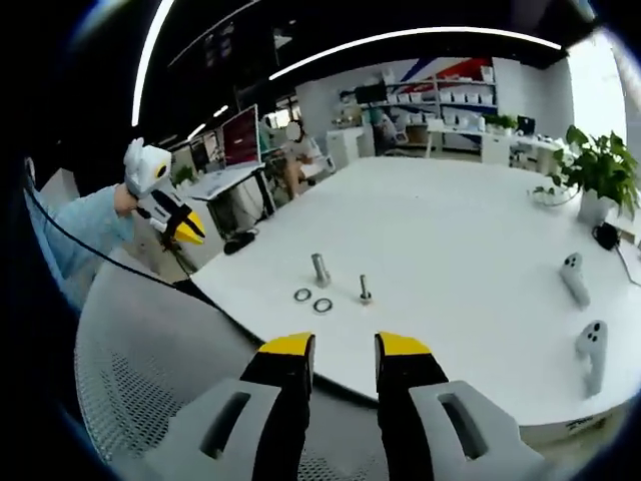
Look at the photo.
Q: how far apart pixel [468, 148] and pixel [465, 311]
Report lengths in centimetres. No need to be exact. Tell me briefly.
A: roughly 537 centimetres
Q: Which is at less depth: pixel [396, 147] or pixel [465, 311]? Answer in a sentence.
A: The closer one is pixel [465, 311].
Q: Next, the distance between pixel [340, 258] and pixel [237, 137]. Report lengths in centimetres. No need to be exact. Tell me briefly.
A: Roughly 73 centimetres in a straight line.
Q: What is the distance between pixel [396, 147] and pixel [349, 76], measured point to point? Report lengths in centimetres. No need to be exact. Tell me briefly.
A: Close to 260 centimetres.
